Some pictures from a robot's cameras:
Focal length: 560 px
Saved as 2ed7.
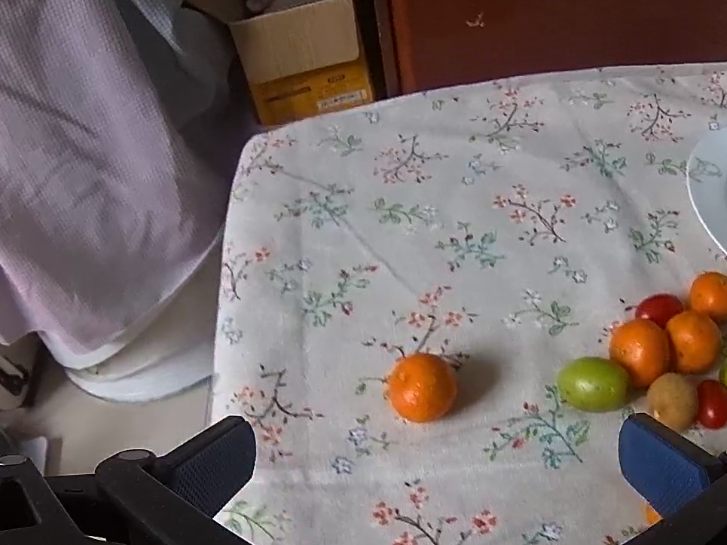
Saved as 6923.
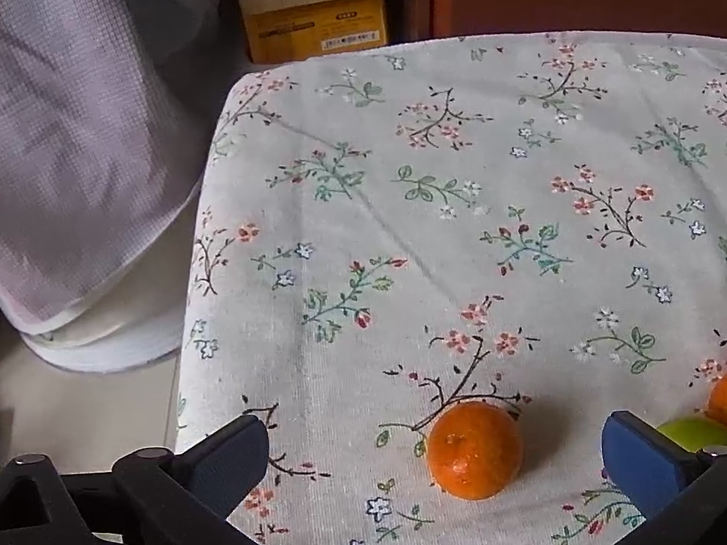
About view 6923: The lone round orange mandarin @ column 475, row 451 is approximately 33 millimetres in width.
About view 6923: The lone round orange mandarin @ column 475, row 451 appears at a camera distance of 178 millimetres.
